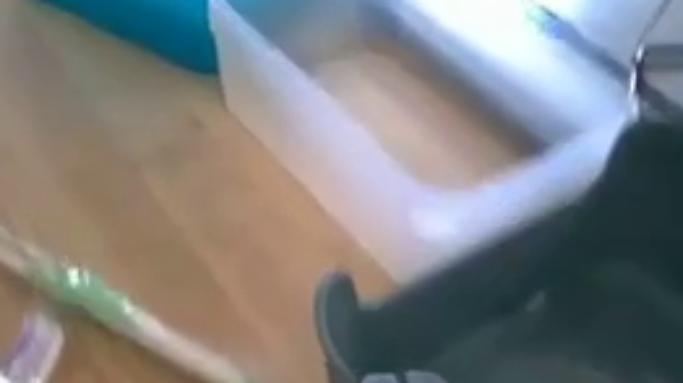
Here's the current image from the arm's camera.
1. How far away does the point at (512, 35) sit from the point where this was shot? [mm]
434 mm
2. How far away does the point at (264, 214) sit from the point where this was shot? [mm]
401 mm
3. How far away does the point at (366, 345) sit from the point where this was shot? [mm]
303 mm
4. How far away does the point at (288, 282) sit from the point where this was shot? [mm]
371 mm
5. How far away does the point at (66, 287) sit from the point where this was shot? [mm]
343 mm
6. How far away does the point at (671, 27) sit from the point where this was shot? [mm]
2241 mm
